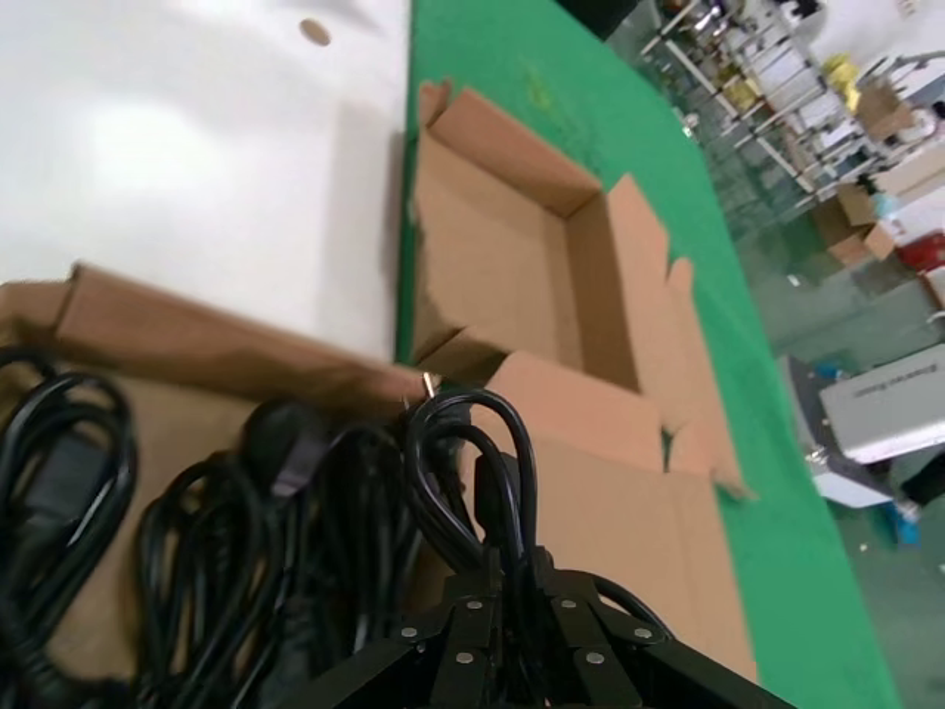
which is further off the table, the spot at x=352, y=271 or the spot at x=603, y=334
It's the spot at x=603, y=334.
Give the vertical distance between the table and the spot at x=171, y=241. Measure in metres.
Its height is 0.000 metres.
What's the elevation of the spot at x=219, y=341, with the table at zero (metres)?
Its height is 0.043 metres.
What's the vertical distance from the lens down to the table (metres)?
It's 0.285 metres up.
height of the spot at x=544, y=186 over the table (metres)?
Its height is 0.022 metres.
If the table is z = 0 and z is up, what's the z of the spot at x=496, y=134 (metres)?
It's 0.041 metres up.
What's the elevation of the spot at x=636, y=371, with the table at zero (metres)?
Its height is 0.048 metres.
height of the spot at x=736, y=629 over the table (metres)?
It's 0.061 metres up.
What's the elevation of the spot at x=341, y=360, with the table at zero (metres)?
It's 0.052 metres up.
